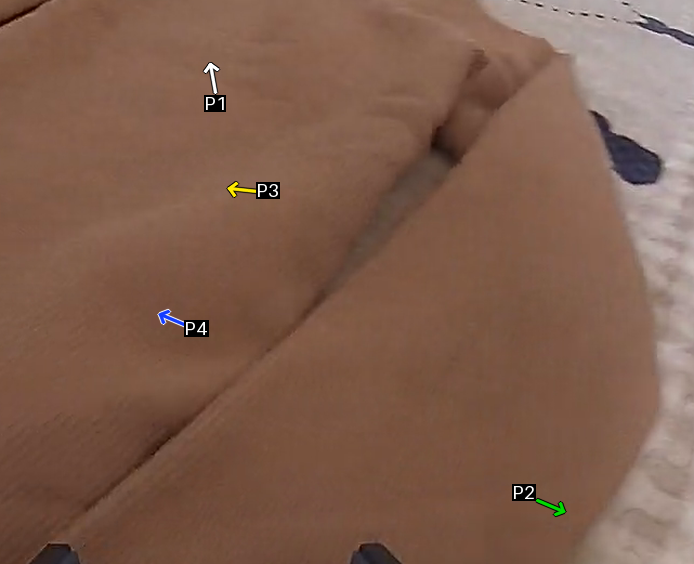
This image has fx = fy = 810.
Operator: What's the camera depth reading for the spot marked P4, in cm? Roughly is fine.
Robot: 21 cm
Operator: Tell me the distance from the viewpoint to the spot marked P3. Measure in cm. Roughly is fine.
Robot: 26 cm
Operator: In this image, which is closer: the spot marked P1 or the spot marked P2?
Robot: The spot marked P2
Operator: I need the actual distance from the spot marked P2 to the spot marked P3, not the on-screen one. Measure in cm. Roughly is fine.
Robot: 15 cm
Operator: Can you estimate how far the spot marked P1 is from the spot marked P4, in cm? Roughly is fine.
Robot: 15 cm
